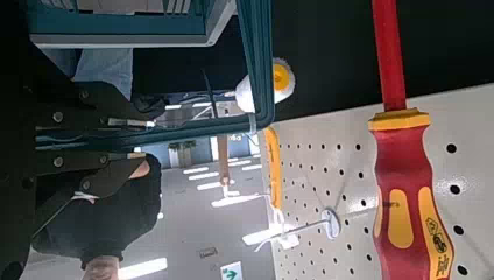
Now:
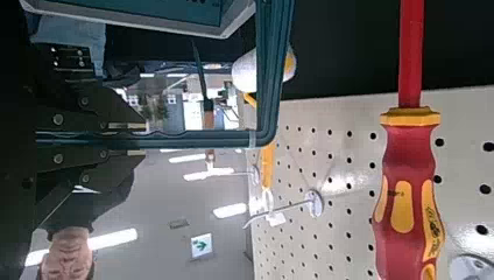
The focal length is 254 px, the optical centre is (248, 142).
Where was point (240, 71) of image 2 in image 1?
[242, 92]
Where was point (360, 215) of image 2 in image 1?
hidden
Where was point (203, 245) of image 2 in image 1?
[233, 274]
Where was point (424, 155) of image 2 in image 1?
[416, 160]
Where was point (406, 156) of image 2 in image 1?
[396, 162]
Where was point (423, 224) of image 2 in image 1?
[424, 238]
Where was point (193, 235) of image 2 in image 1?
[223, 263]
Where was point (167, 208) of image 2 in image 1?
[195, 236]
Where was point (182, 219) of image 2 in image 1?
[211, 248]
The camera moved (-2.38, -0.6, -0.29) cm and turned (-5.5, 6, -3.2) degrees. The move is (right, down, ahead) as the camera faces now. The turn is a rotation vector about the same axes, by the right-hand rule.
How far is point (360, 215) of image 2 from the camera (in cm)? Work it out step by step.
In image 1: hidden, so can't triangulate
Estimated depth ~ 27.6 cm
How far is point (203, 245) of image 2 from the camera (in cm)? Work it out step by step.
In image 1: (233, 274)
Lens distortion: small
With the camera's turn undone = (233, 274) rotated by (5.5, -6, 3.2) degrees = (201, 244)
Disparity in x = 201 - 203 = -2 px, too small to triangulate
Estimated depth ~ 327.7 cm
